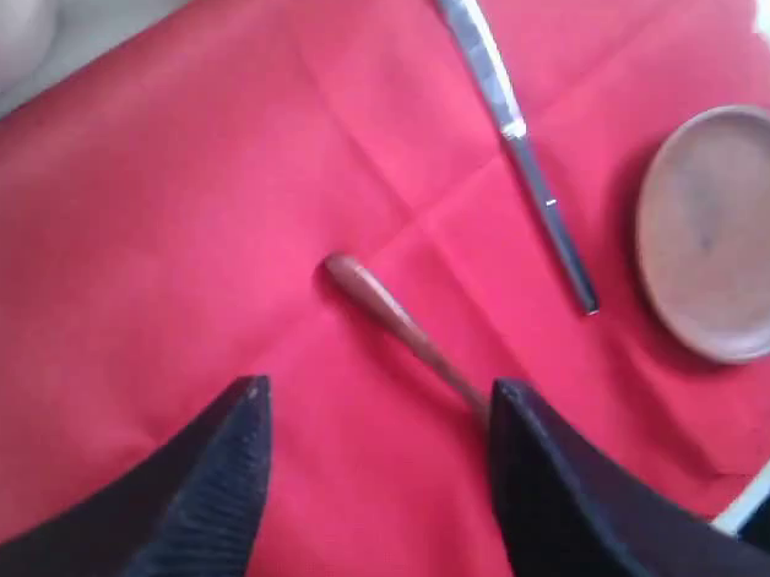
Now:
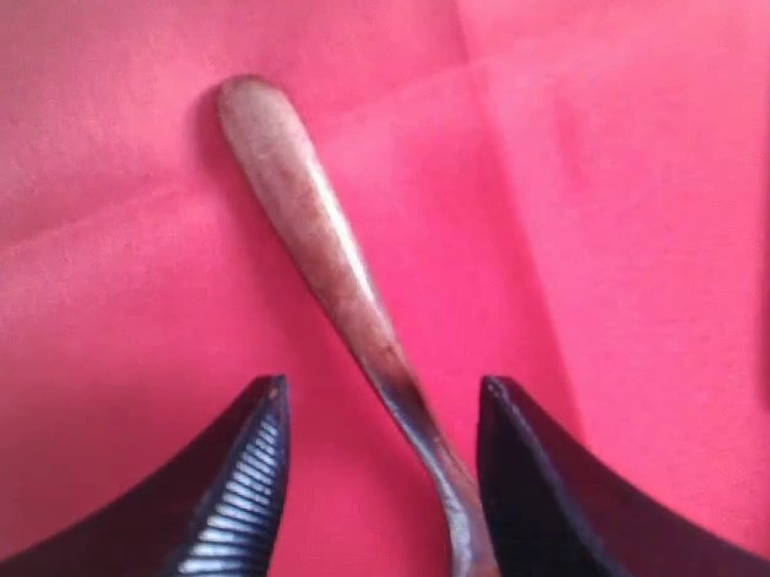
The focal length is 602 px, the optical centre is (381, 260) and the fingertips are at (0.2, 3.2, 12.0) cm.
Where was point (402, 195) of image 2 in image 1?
[408, 280]
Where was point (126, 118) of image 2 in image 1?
[287, 286]
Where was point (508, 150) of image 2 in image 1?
[440, 248]
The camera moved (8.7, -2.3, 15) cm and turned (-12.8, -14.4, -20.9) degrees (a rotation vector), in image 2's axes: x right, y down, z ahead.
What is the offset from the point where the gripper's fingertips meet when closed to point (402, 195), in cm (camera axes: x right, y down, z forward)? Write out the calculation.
Same point in image 1: (408, 280)
Lens distortion: small
Without the rotation = (408, 280) rotated by (12.8, 14.4, 20.9) degrees = (579, 182)
Parallax in x = 579 - 402 = 177 px
Pixels from centre = 579 - 381 = 198 px
Depth = (focal length × move right - pixels from centre × move ahead) / parallax = (602 × 8.7 - 198 × 15) / 177 = (5237.4 - 2970) / 177 = 2267.4 / 177 = 12.8 cm
Right of the camera = (x - centre x) × depth / focal length = (402 - 381) × 12.8 / 602 = 0.4 cm
Down from the camera = (y - centre y) × depth / focal length = (195 - 260) × 12.8 / 602 = -1.4 cm
Offset = (right, down, depth) - fingertips = (0.4, -1.4, 12.8) - (0.2, 3.2, 12.0) = (0.2, -4.6, 0.8) cm
Between the fingers? no
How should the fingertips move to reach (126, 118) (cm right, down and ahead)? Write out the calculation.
Same point in image 1: (287, 286)
Lens distortion: small
Without the rotation = (287, 286) rotated by (12.8, 14.4, 20.9) degrees = (458, 145)
Parallax in x = 458 - 126 = 332 px
Pixels from centre = 458 - 381 = 77 px
Depth = (focal length × move right - pixels from centre × move ahead) / parallax = (602 × 8.7 - 77 × 15) / 332 = (5237.4 - 1155) / 332 = 4082.4 / 332 = 12.3 cm
Right of the camera = (x - centre x) × depth / focal length = (126 - 381) × 12.3 / 602 = -5.2 cm
Down from the camera = (y - centre y) × depth / focal length = (118 - 260) × 12.3 / 602 = -2.9 cm
Offset = (right, down, depth) - fingertips = (-5.2, -2.9, 12.3) - (0.2, 3.2, 12.0) = (-5.4, -6.1, 0.3) cm
Between the fingers? no
